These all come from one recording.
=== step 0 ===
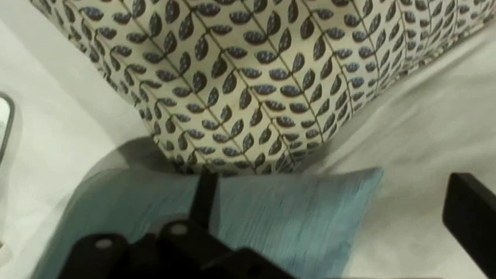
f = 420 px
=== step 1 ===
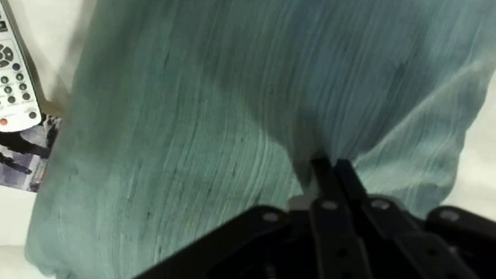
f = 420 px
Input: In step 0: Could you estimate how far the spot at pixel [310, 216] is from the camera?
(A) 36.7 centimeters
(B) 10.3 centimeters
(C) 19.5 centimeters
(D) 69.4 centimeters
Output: A
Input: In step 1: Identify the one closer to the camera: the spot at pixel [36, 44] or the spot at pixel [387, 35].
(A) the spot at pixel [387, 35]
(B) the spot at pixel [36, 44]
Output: A
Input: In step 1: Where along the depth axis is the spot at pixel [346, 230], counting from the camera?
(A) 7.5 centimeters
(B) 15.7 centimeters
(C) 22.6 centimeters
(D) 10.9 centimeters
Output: D
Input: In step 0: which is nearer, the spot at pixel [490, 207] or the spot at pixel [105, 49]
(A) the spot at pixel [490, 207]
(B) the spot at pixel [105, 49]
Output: A
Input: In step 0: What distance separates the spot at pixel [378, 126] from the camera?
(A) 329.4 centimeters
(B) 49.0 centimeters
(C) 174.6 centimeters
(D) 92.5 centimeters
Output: B
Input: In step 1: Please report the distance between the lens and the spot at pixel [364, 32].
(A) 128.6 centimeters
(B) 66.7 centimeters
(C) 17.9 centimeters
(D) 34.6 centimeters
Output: C
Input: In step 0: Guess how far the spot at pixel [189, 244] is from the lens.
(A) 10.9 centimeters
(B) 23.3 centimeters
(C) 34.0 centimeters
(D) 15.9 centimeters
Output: A
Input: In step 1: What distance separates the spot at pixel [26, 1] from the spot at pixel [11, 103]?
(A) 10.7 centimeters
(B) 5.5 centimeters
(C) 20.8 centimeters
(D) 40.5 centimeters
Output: A
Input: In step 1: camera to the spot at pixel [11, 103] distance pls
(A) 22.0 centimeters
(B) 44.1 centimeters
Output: B
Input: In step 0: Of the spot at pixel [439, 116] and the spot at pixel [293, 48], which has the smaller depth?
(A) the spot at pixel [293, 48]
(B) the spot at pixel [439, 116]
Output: A
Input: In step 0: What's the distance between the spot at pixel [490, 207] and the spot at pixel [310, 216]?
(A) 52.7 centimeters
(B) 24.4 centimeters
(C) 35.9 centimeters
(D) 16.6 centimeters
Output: B
